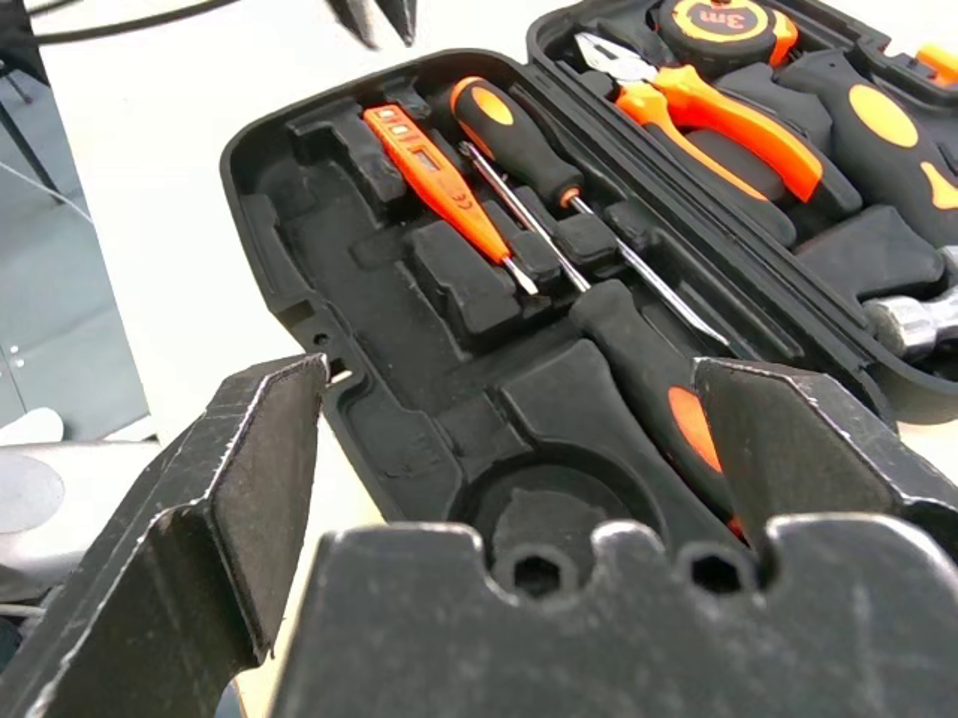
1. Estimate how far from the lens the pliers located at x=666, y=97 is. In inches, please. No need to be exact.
10 in
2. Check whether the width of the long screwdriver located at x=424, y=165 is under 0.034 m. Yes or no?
yes
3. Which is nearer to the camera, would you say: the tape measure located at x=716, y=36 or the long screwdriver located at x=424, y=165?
the long screwdriver
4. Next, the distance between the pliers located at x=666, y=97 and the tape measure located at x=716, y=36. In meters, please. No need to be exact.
0.05 m
